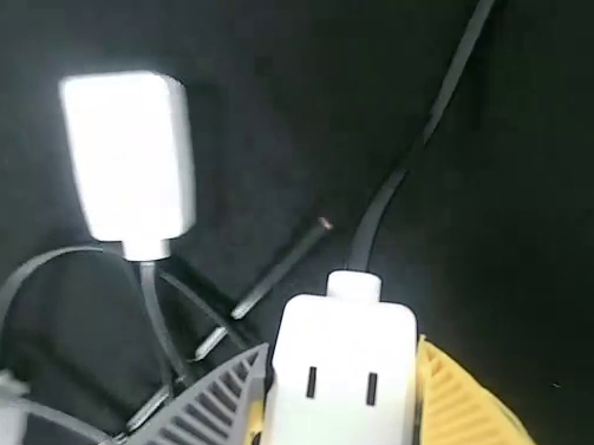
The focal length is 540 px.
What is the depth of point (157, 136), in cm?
14.9
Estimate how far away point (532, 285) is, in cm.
17.9
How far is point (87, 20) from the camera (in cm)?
16.2
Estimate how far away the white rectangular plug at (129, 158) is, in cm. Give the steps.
Real size ≈ 5.5 cm
Opposite edges: (120, 72), (141, 259)
Size in the image = √((141 - 120)² + (259 - 72)²) = 188 px
Depth = focal length × real size / size in the image = 540 × 5.5 / 188 = 15.8 cm
